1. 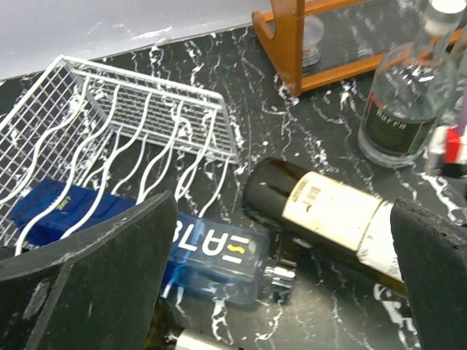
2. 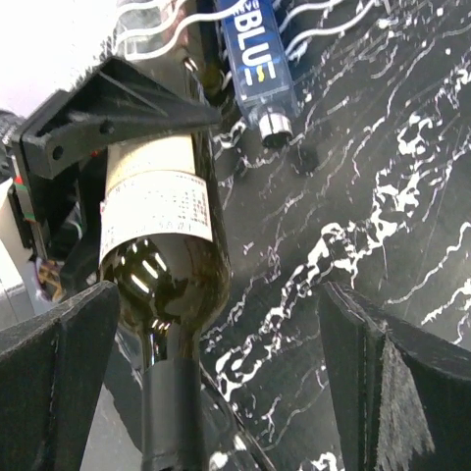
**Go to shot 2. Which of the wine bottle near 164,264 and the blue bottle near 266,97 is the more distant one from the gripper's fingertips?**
The blue bottle.

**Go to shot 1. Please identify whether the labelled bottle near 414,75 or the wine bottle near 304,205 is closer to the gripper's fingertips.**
The wine bottle.

